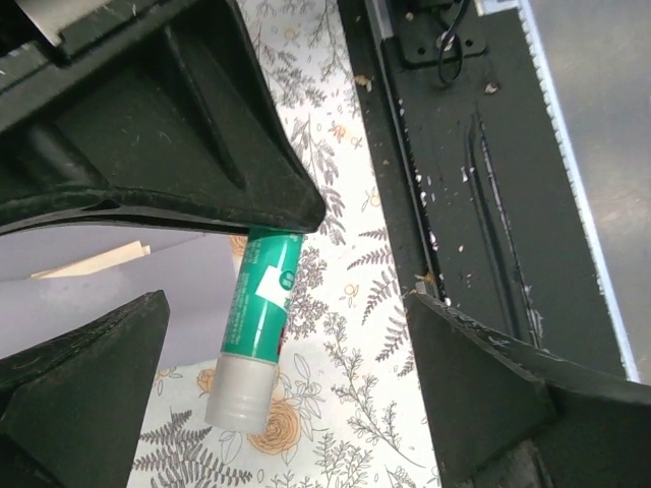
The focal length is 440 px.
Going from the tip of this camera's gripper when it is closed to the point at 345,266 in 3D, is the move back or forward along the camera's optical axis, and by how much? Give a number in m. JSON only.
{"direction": "forward", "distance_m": 0.193}

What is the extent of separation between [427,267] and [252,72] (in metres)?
0.256

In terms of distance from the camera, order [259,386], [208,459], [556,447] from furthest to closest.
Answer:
[208,459] → [259,386] → [556,447]

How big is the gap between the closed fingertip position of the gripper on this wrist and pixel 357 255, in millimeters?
199

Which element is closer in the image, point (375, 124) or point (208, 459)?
point (208, 459)

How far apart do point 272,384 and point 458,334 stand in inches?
2.43

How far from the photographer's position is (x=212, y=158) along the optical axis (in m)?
0.120

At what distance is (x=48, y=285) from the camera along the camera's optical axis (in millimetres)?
320

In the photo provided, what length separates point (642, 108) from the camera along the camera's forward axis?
0.377m

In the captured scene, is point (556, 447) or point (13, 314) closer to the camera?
point (556, 447)

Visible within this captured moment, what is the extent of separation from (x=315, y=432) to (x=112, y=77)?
28.7cm

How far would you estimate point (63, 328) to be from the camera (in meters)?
0.316

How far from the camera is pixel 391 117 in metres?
0.365

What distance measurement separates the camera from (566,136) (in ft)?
1.209

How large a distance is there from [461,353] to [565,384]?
0.099 feet

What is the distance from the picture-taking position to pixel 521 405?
0.252 ft

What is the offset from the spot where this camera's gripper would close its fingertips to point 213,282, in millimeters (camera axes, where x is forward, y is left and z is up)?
(181, 72, -9)

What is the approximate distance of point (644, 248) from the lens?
0.358 metres

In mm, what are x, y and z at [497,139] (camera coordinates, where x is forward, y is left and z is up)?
(362, -137, 84)

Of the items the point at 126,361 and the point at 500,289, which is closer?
the point at 126,361

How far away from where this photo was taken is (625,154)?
36.9cm

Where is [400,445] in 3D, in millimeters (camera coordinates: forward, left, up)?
(323, -54, -148)

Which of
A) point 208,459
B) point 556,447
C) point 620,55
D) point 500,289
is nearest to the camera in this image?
point 556,447

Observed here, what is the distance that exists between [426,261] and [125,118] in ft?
0.926

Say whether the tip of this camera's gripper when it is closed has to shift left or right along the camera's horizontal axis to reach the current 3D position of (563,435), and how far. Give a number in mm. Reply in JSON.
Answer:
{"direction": "right", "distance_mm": 49}

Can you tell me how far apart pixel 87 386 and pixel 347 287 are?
26.1 centimetres

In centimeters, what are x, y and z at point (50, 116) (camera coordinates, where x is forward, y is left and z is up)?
(8.4, 5.6, 2.6)
